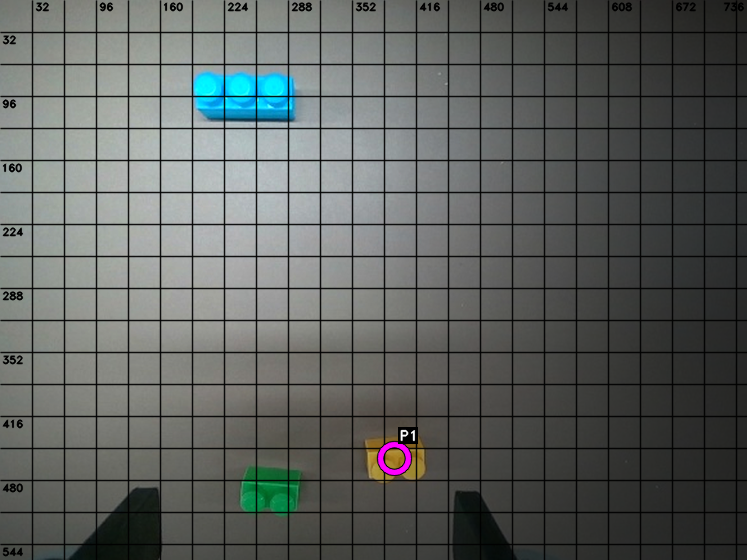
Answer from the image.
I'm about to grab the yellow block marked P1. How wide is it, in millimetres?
45 mm
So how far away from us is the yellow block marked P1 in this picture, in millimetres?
542 mm
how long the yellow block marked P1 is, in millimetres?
64 mm
